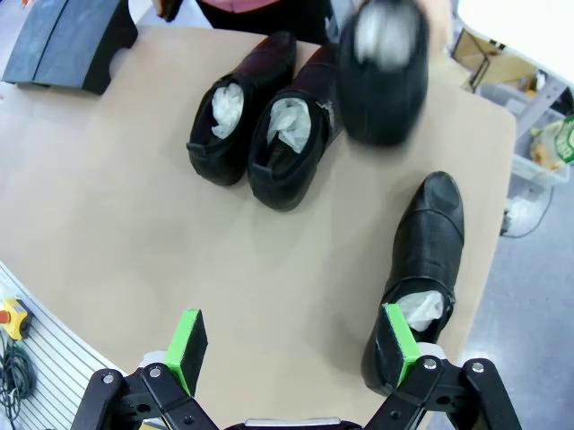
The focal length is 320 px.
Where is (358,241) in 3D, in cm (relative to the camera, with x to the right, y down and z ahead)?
(9.1, 2.6, 40.7)

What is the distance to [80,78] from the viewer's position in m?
0.481

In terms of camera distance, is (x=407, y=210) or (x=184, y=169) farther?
(x=184, y=169)

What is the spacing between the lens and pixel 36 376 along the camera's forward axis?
572 mm

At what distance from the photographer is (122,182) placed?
0.484 metres

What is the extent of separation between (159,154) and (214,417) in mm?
401

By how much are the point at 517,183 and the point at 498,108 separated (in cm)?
106.0

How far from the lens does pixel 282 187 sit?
1.186 feet

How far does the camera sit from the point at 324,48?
1.451 feet

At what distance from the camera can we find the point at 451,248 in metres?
0.338

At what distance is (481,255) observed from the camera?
1.235 feet

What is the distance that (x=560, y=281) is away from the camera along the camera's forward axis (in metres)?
1.072

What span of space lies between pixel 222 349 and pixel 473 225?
372mm

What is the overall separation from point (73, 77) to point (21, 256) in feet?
1.203

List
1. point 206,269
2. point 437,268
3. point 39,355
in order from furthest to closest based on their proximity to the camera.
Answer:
point 39,355 > point 206,269 > point 437,268

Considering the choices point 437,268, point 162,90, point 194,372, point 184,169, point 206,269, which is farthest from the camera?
point 162,90

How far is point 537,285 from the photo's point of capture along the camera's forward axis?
1093 millimetres

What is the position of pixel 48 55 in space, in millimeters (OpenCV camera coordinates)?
(-531, -371, 516)

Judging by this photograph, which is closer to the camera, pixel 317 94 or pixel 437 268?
pixel 437 268

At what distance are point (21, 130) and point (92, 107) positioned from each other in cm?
25.8

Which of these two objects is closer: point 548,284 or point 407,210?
point 407,210

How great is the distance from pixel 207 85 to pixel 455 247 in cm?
44.5

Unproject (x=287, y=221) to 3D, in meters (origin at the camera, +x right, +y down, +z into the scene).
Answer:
(0.001, 0.000, 0.427)
